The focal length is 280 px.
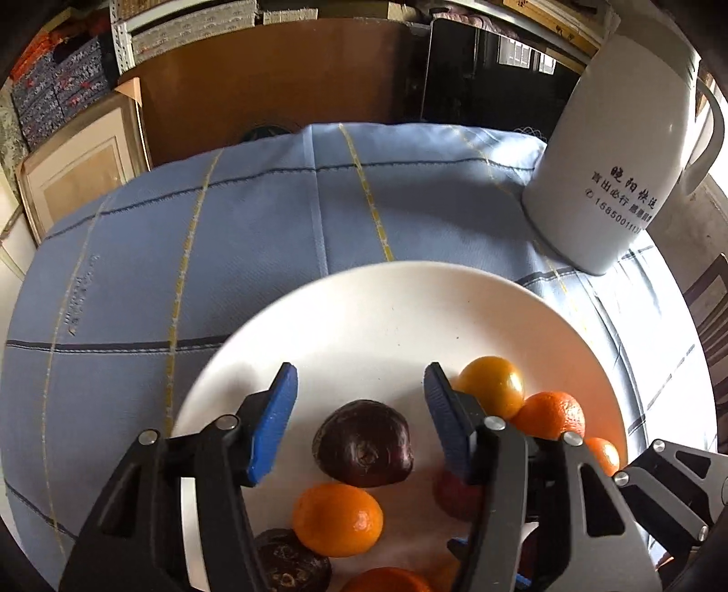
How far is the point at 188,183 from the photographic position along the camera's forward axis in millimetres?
237

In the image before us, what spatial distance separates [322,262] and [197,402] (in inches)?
4.87

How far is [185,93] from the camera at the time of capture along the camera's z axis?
528mm

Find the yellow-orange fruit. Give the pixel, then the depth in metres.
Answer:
(492, 387), 0.112 metres

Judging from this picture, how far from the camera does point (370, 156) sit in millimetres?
270

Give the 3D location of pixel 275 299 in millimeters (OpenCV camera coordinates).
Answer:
(-55, 0, 176)

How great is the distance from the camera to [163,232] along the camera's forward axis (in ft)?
0.66

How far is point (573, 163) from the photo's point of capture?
0.17 m

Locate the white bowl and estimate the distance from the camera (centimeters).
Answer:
(373, 310), 15.1 centimeters

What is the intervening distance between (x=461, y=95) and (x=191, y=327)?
0.97 m

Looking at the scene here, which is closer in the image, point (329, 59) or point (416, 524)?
point (416, 524)

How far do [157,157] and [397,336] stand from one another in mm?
953

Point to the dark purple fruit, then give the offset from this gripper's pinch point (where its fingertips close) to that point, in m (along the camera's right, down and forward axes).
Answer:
(364, 447), offset (0.002, 0.026, -0.026)

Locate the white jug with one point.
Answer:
[614,150]

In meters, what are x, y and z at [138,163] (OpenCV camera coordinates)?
(-0.654, -0.403, 0.555)

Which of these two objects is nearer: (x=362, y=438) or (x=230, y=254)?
(x=362, y=438)

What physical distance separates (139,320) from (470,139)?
1.377ft

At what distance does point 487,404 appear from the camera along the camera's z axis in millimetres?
110

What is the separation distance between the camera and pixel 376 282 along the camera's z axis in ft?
0.49

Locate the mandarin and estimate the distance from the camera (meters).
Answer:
(550,414), 0.100 meters

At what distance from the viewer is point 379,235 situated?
0.21m
